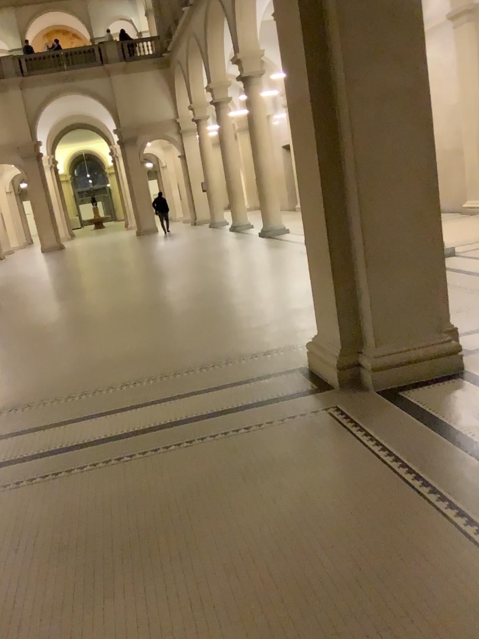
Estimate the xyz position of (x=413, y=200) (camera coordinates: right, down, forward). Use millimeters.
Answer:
(1213, -827, 4552)

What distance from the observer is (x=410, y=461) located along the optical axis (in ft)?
11.3

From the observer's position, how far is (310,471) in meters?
3.56

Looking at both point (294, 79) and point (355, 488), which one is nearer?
point (355, 488)

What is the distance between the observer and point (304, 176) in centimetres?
463

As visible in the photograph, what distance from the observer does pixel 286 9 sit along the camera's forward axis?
4.47 meters

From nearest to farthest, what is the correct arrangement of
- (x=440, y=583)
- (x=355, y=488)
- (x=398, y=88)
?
(x=440, y=583)
(x=355, y=488)
(x=398, y=88)

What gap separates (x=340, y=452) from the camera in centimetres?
372

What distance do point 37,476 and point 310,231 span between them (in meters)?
2.55

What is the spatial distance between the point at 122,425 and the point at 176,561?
196 centimetres

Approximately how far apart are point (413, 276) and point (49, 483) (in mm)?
2844

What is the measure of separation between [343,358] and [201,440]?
1.26 meters

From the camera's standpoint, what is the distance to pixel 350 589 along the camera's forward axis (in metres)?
2.49

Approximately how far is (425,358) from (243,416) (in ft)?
4.56

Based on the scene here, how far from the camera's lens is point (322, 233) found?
472 cm

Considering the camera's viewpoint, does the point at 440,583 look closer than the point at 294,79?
Yes

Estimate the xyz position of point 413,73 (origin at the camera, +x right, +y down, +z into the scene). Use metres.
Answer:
(1.18, -1.67, 4.45)

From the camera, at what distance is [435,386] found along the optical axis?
4.53m

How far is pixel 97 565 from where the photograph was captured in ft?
9.65

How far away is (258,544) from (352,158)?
2697 mm

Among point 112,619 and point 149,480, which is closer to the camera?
point 112,619

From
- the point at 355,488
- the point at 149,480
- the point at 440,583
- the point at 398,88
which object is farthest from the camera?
the point at 398,88

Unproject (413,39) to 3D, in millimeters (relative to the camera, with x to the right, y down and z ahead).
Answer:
(1158, -1861, 4378)
